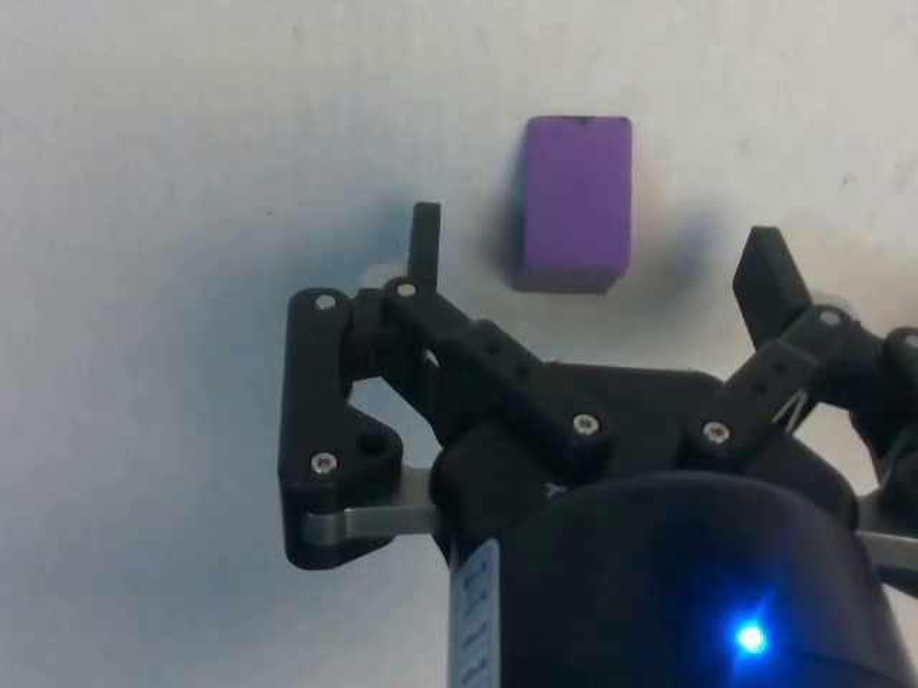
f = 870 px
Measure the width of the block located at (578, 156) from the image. That'd be about 2.8 cm.
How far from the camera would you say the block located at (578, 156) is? It's roughly 23.7 cm from the lens.
